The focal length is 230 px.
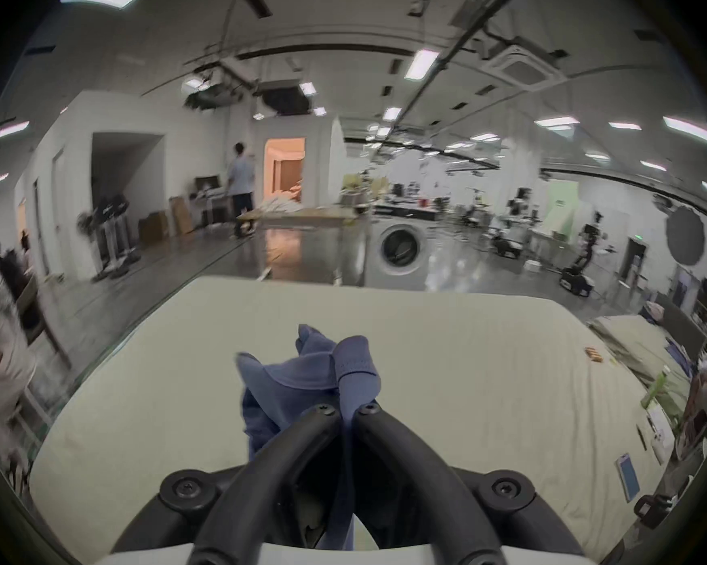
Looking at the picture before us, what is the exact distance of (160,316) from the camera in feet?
2.077

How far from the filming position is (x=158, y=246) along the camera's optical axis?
3.460 metres

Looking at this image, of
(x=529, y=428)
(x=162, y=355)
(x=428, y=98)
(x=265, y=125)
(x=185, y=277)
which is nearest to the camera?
(x=529, y=428)

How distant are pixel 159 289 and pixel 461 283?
12.192 feet

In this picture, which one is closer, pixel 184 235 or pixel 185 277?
pixel 185 277

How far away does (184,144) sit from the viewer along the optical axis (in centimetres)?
375.8

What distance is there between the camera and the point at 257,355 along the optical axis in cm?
55.5

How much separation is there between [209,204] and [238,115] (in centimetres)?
272.7

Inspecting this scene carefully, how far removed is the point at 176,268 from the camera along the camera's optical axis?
2.538 m

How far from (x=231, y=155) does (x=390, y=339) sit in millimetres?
6825

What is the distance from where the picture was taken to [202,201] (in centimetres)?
479.4

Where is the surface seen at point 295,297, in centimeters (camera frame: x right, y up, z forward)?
(-22.4, -5.8, 86.4)

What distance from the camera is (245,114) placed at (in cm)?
475.0

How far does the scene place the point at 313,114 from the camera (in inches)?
215.75

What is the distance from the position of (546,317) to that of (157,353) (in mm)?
1563

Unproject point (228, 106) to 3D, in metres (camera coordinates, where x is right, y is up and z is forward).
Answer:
(-3.420, 4.993, 4.533)

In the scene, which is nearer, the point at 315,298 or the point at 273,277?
the point at 315,298

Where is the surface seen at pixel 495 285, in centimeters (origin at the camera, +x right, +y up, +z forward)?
(199.3, -1.8, 283.9)

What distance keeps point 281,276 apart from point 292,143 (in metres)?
5.399

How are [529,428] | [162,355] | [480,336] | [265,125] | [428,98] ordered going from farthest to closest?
[428,98], [265,125], [480,336], [162,355], [529,428]

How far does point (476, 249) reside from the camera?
4.758 meters

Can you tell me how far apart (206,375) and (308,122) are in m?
7.143

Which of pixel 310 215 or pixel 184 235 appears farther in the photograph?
pixel 184 235
